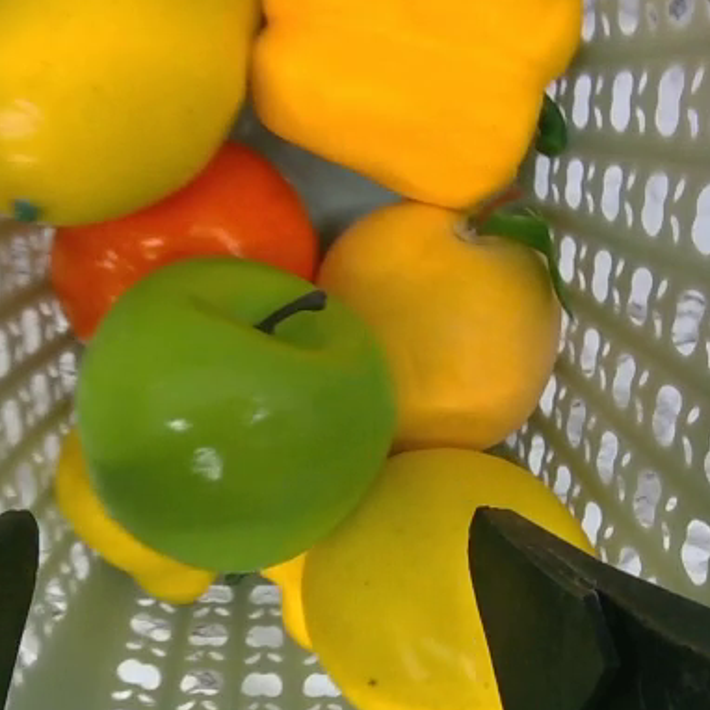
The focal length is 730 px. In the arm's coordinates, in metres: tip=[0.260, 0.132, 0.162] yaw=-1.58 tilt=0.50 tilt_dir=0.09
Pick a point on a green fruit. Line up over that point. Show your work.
Green fruit: pixel (235, 402)
Going straight down, the gripper lands at: (257, 493)
Error right in the picture ≈ -0.004 m
Error up in the picture ≈ 0.020 m
Picture right, in the arm's axes = (cos(yaw), sin(yaw)) = (cos(-1.58), sin(-1.58)) = (-0.009, -1.000)
Picture up, in the arm's axes = (-sin(yaw), cos(yaw)) = (1.000, -0.009)
Move = error right · picture right + error up · picture up = -0.004 · (-0.009, -1.000) + 0.020 · (1.000, -0.009) = (0.020, 0.004) m
Target = tip + move = (0.260, 0.132) + (0.020, 0.004) = (0.280, 0.136) m
Distance to move = √(0.020² + 0.004²) = 0.02040 m
Lined up before moving (within 0.02 m)? 0.02040 ≥ 0.02, so no
